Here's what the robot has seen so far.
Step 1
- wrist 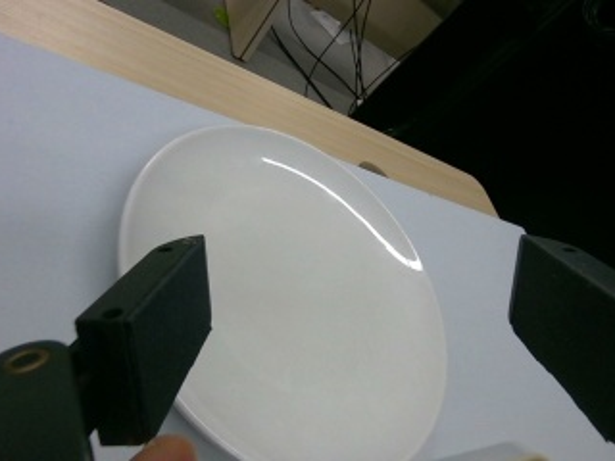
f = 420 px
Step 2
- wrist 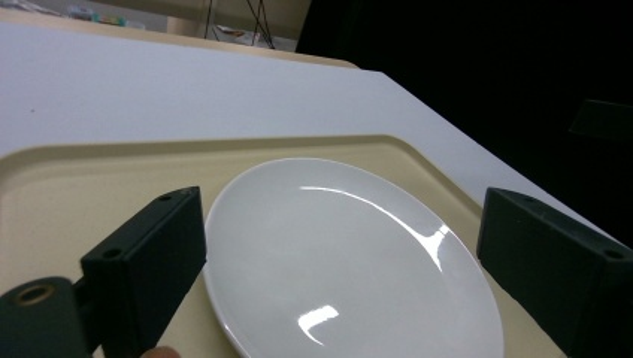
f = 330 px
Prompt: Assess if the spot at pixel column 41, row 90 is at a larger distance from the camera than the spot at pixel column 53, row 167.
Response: yes

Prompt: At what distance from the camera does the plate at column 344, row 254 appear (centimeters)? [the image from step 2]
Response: approx. 23.8 centimetres

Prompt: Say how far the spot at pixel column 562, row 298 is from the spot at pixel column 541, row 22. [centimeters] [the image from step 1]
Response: approx. 128.4 centimetres

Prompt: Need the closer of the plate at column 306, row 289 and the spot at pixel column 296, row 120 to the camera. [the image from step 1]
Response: the plate at column 306, row 289

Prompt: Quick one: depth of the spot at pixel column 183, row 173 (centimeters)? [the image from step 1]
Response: approx. 22.6 centimetres

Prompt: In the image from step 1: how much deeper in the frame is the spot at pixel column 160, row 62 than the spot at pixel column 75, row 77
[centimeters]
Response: approx. 8.8 centimetres

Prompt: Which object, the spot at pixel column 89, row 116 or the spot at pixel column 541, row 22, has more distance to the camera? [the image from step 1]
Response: the spot at pixel column 541, row 22

